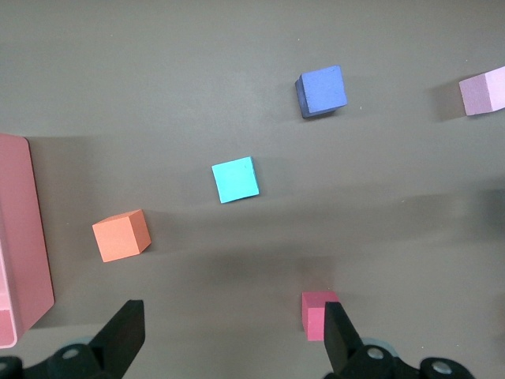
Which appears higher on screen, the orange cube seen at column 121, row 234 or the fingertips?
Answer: the orange cube seen at column 121, row 234
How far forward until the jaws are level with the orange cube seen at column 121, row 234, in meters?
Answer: 0.30
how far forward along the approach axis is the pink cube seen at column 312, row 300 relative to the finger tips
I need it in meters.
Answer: 0.35
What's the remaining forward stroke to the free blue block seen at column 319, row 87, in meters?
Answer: 0.31
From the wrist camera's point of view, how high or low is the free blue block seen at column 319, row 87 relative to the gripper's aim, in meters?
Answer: up by 0.19
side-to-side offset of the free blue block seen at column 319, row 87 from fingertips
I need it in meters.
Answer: right by 0.11
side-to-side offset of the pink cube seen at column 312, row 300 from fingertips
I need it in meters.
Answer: right by 0.11
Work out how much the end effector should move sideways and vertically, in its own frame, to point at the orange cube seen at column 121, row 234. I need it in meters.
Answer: left by 0.20, down by 0.03
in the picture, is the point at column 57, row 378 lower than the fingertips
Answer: yes
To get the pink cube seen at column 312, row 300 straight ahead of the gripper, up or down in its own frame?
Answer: down
